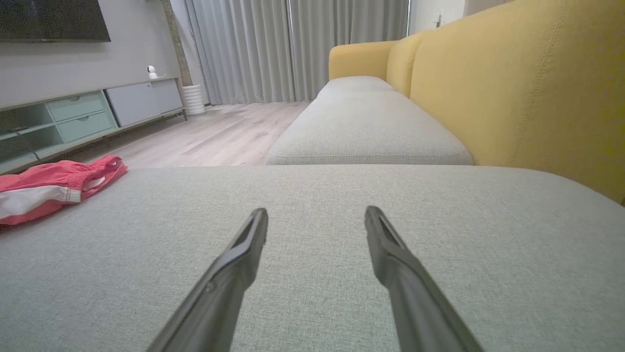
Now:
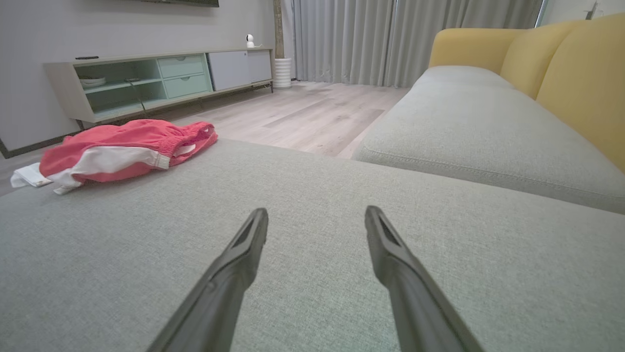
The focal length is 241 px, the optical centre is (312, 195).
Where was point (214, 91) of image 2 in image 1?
[119, 127]
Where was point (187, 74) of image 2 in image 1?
[84, 114]
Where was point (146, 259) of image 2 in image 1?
[74, 269]
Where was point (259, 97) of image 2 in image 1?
[172, 126]
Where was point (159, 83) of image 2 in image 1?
[52, 128]
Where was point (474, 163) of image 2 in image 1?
[353, 151]
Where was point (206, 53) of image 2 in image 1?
[103, 89]
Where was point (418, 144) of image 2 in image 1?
[312, 144]
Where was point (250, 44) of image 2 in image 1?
[152, 75]
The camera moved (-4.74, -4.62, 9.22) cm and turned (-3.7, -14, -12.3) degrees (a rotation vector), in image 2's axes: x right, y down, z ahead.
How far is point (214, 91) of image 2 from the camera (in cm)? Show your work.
In image 1: (119, 127)
Lens distortion: small
With the camera's turn undone = (119, 127) rotated by (3.7, 14, 12.3) degrees = (215, 91)
Shift in x = 215 − 214 = 1 px, too small to triangulate
Depth ≈ 225.6 cm
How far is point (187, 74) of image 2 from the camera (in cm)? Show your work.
In image 1: (84, 114)
Lens distortion: too large to triangulate
Depth ≈ 198.9 cm
